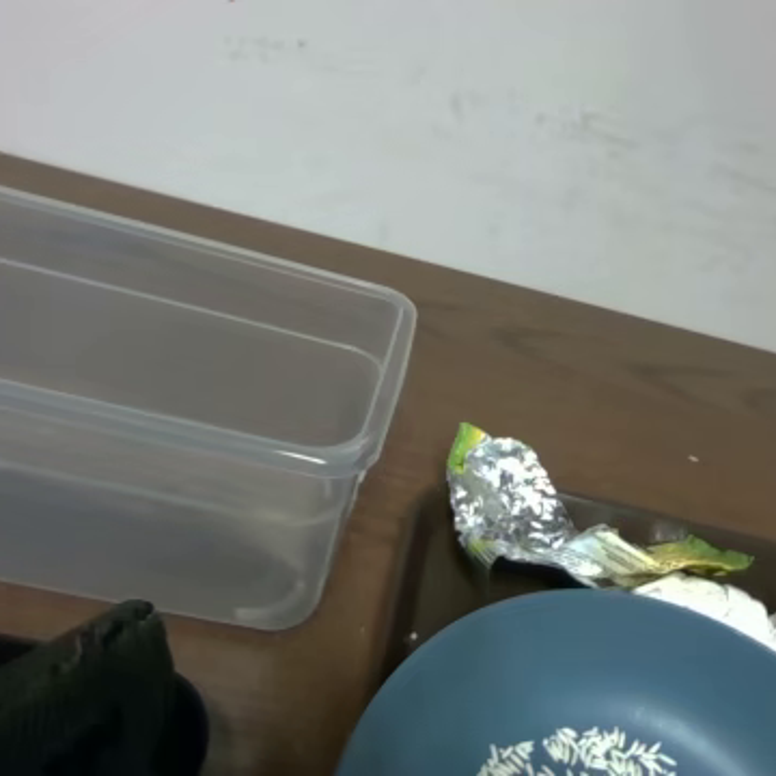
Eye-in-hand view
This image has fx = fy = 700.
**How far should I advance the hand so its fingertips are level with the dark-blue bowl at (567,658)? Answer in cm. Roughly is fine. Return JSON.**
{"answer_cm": 12}

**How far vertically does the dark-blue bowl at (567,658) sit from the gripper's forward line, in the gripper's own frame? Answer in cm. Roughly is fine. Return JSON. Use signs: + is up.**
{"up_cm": -13}

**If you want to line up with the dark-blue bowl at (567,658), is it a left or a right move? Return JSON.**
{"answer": "right"}

